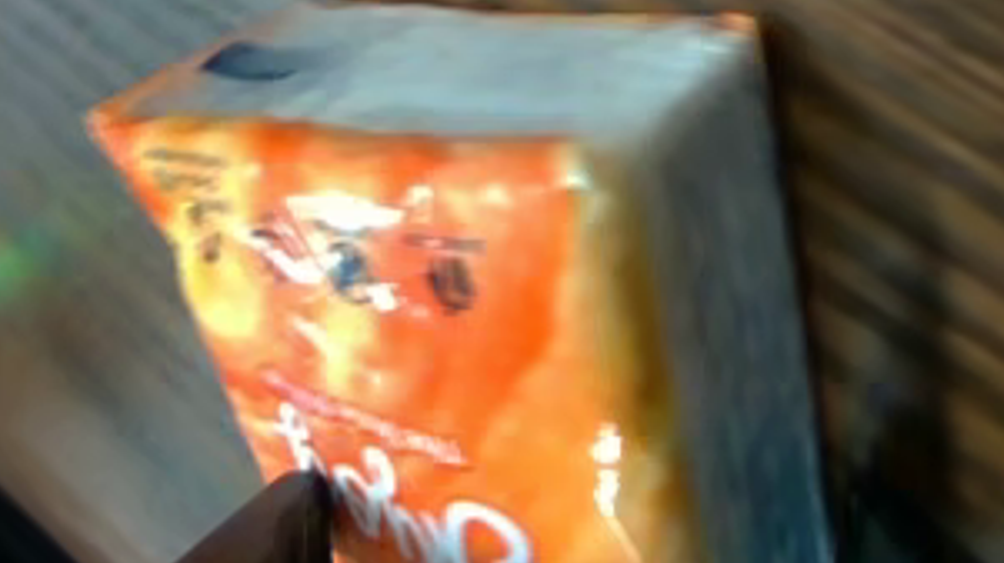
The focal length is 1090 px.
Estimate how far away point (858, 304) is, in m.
0.086
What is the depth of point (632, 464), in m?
0.068
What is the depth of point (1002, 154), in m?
0.073
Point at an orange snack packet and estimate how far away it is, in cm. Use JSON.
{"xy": [455, 194], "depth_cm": 6.6}
